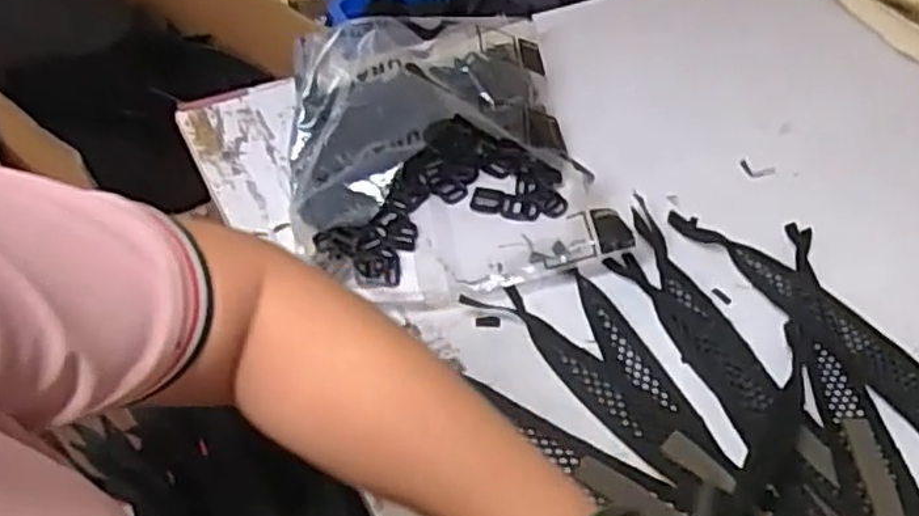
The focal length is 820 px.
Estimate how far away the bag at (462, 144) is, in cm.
73.9
